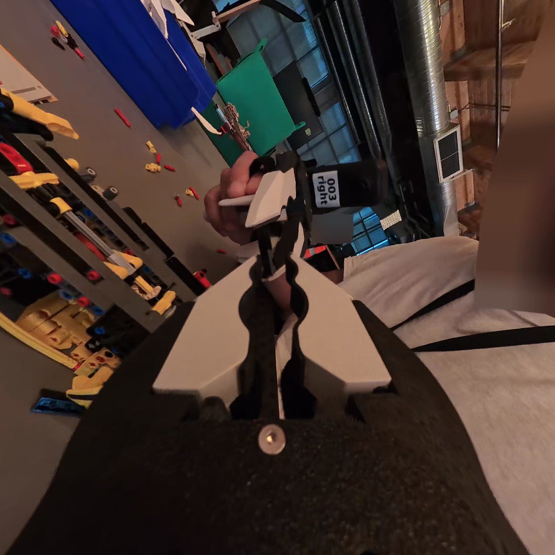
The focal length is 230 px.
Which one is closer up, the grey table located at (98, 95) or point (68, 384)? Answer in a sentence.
Comparing how far the grey table located at (98, 95) and point (68, 384) are from the camera, the nearer is point (68, 384).
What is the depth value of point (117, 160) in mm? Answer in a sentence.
The depth of point (117, 160) is 282mm.
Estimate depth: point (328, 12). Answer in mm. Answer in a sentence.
The image puts point (328, 12) at a depth of 4555mm.
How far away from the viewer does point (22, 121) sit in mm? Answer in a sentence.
Point (22, 121) has a depth from the camera of 140mm.
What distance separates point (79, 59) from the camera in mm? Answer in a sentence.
Along the camera's viewing axis, point (79, 59) is 306mm out.
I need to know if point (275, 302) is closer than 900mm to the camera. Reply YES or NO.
YES
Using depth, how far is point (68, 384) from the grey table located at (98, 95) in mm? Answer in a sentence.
Point (68, 384) and the grey table located at (98, 95) sit about 361mm from each other.
